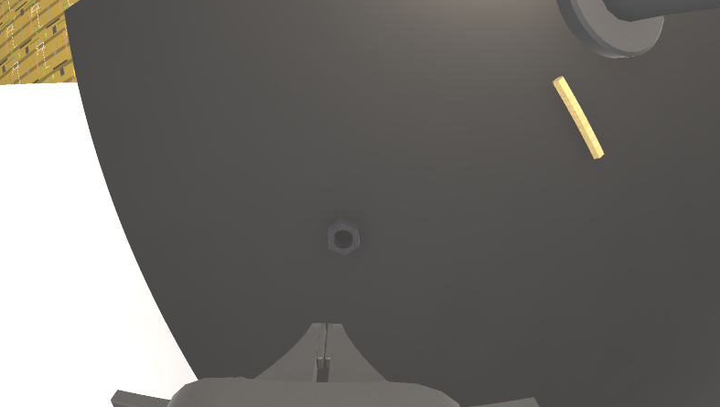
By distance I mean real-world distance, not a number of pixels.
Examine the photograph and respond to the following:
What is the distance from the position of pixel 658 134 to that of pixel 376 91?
8.74 inches

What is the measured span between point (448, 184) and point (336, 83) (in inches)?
3.73

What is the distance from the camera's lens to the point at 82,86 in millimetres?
218

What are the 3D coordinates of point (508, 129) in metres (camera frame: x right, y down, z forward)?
(0.096, -0.048, 0.229)

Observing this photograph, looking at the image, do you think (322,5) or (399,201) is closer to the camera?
(322,5)

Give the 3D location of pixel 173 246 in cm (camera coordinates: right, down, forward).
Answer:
(-13.5, 3.1, 25.1)

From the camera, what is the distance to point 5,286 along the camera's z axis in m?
0.247

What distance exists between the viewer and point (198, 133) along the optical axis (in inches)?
9.04

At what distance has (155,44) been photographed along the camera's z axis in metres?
0.213

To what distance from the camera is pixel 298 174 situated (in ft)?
0.778

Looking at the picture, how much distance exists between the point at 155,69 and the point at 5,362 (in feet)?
1.000

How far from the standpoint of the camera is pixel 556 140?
23.1cm

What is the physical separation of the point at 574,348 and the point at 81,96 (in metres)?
0.446

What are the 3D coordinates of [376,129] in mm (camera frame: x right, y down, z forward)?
(10, -45, 230)

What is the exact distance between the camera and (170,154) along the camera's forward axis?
0.233 metres

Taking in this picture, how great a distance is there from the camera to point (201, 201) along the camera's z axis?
0.793 ft

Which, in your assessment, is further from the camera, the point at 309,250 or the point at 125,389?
the point at 125,389

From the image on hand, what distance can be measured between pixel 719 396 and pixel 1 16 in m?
2.094

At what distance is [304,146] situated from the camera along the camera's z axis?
0.762ft

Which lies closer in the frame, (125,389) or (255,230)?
(255,230)

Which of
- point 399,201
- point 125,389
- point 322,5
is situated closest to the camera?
point 322,5

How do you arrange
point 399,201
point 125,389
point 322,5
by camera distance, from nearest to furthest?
1. point 322,5
2. point 399,201
3. point 125,389

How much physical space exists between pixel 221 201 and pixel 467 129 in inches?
6.54
